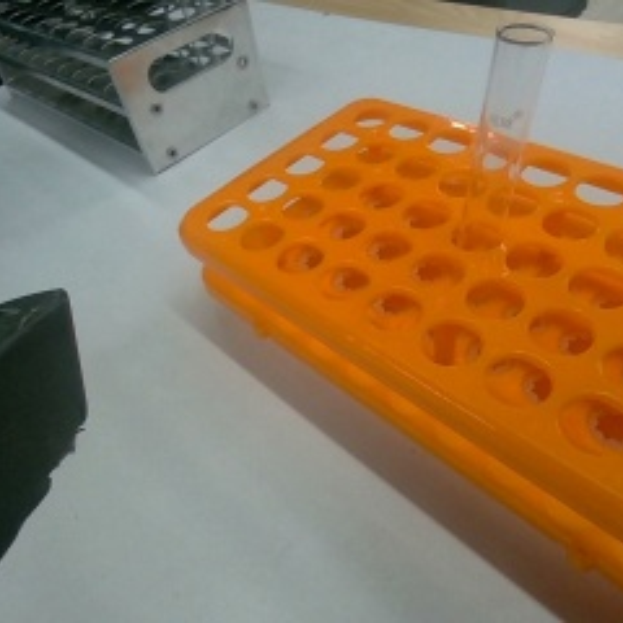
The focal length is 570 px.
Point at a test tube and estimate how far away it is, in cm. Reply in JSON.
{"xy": [523, 40], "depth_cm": 14.8}
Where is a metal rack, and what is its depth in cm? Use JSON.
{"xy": [141, 66], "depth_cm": 32.3}
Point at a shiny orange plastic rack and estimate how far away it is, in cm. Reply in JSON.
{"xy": [486, 351], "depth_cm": 16.3}
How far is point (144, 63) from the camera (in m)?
0.32
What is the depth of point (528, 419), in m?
0.15
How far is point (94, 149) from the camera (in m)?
0.40
